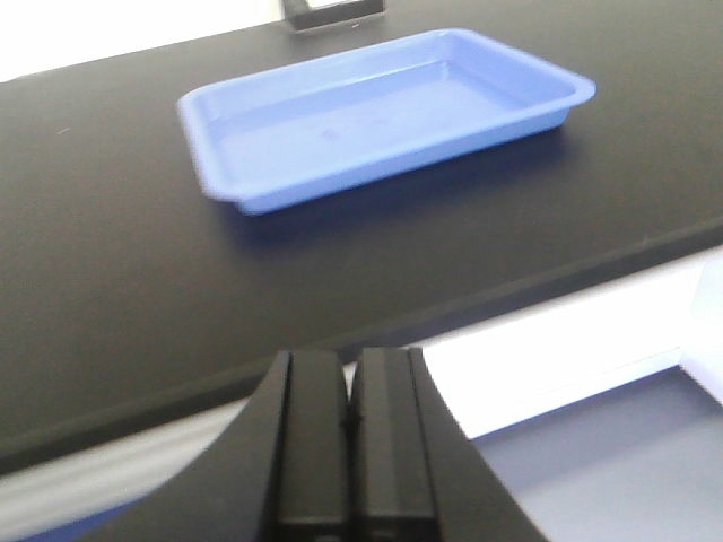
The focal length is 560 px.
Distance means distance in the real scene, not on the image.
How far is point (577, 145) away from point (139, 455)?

394 mm

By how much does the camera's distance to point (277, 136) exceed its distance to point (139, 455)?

180 mm

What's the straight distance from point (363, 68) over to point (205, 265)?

334 mm

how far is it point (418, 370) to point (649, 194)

345 mm

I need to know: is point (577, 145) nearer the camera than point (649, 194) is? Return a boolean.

False

